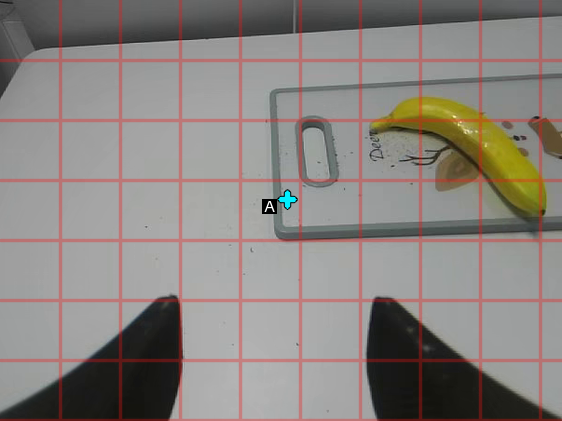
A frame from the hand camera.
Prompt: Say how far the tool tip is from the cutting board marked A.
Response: 326mm

